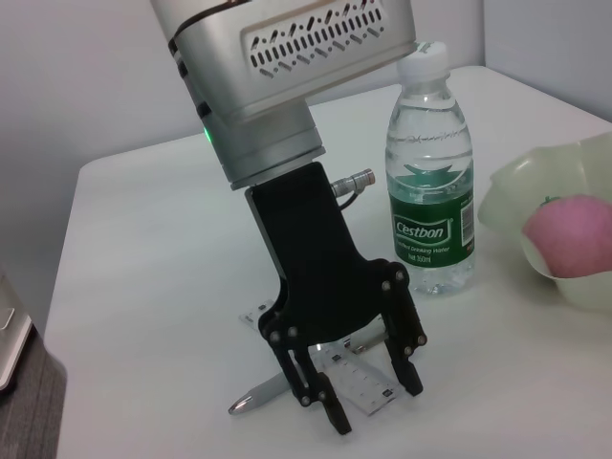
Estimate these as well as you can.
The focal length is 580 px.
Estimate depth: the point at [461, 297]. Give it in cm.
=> ~42.7cm
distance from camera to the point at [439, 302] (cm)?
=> ~42.7cm
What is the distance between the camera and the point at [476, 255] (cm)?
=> ~46.8cm
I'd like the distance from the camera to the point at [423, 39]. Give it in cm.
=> ~85.5cm
